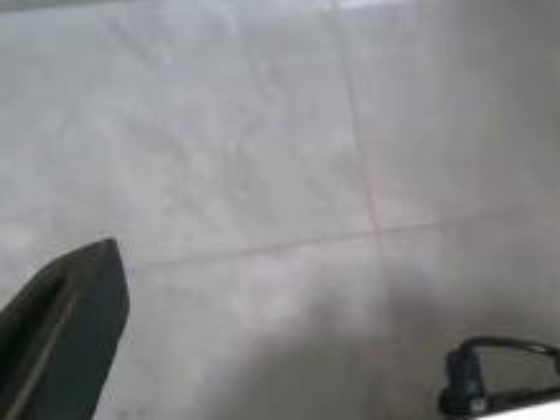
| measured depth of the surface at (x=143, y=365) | 76.7 centimetres |
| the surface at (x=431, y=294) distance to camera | 80.0 centimetres |
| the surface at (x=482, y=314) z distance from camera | 79.6 centimetres |
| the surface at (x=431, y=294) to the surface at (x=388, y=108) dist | 19.5 centimetres |
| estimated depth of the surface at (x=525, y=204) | 83.3 centimetres |
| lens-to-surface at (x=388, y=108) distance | 85.4 centimetres |
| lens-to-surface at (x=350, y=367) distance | 77.4 centimetres |
